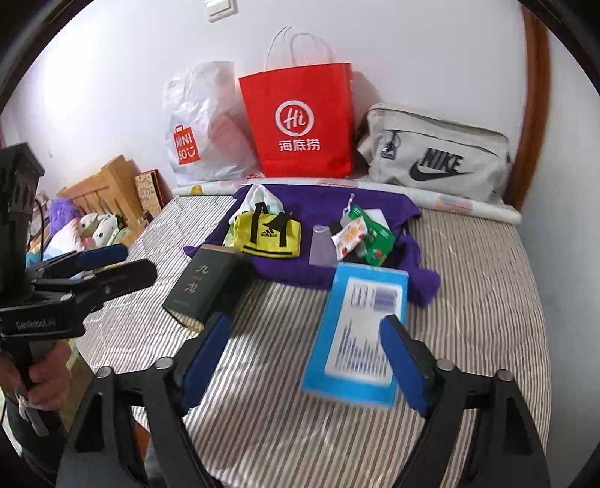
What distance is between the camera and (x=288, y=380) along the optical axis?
0.248 meters

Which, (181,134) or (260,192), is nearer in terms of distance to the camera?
(260,192)

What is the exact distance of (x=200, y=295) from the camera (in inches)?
10.60

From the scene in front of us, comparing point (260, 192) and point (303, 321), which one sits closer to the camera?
point (303, 321)

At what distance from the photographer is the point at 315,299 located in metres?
0.324

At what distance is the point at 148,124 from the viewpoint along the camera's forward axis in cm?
61.3

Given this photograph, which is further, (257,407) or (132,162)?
(132,162)

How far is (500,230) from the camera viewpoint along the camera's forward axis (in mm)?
360

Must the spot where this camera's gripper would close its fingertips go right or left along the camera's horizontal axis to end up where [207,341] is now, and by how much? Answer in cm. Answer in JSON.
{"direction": "left", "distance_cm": 4.4}

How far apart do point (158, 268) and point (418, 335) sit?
47.6 cm

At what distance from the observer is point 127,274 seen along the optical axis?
107 mm

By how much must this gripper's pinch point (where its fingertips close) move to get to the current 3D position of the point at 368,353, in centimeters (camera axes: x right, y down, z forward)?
(5.9, 5.7, 7.3)

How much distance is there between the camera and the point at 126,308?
0.343 meters

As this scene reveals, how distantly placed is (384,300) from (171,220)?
52.9 cm

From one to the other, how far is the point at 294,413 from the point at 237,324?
149 mm

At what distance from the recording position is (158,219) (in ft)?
1.760

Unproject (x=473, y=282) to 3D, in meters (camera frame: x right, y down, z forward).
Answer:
(0.272, 0.043, 0.299)

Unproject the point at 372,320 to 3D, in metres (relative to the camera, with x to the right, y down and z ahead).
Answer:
(0.070, 0.067, 0.225)

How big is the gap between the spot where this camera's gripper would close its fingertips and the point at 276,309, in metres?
0.199

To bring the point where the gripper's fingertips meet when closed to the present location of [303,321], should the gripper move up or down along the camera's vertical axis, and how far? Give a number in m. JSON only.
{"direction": "down", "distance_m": 0.051}

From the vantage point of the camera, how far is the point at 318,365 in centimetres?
20.3

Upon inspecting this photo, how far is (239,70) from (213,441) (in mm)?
765

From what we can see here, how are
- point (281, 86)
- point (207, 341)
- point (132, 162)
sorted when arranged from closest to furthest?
1. point (207, 341)
2. point (281, 86)
3. point (132, 162)

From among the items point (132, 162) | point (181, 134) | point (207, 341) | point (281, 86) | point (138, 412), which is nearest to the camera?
point (207, 341)

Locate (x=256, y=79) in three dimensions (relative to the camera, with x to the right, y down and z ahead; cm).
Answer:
(-10.3, -37.3, 38.0)

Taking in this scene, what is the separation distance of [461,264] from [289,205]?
34.5 cm

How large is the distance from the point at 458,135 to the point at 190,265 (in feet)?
1.796
